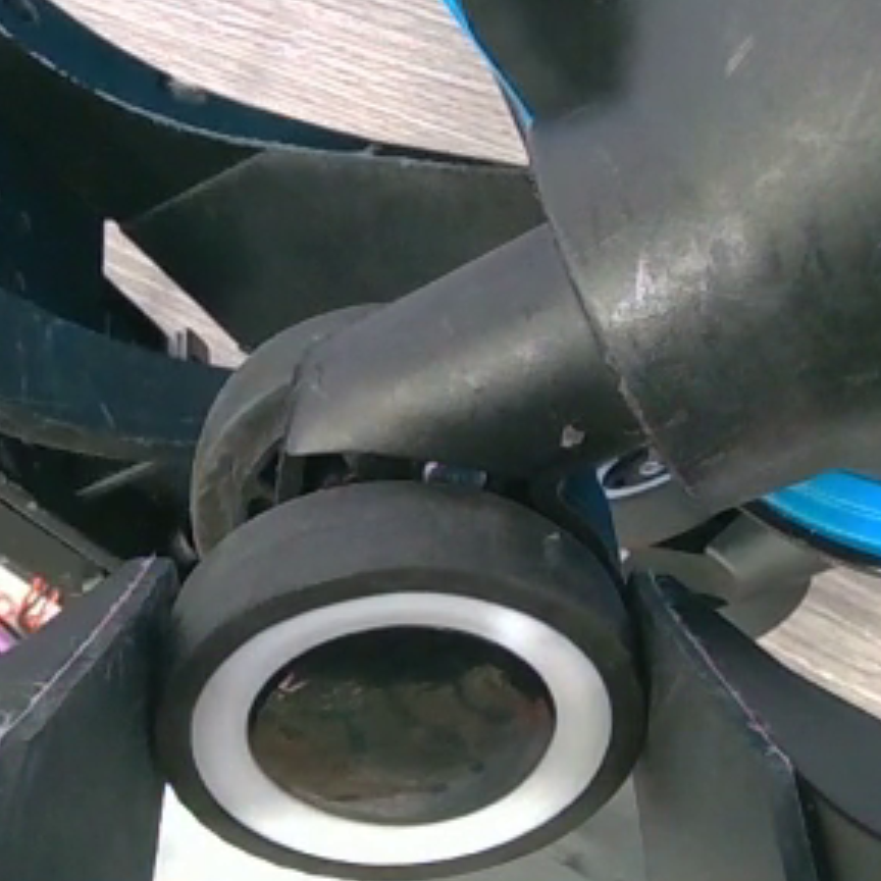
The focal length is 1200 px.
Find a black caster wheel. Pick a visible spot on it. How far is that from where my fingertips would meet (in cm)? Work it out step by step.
Where the fingertips would meet: at (407, 605), depth: about 14.9 cm
Black caster wheel: at (402, 720), depth: about 12.9 cm
Ahead = object depth - fingertip depth = 12.9 - 14.9 = -2.0 cm
Right of the fingertips: about 0.0 cm
Down from the fingertips: about 1.0 cm
Straight-line distance = sqrt(ahead^2 + right^2 + down^2) = sqrt((-2.0)^2 + 0.0^2 + 1.0^2) = 2.2 cm
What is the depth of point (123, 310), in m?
0.231
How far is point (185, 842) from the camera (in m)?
0.403
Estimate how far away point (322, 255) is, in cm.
24.6
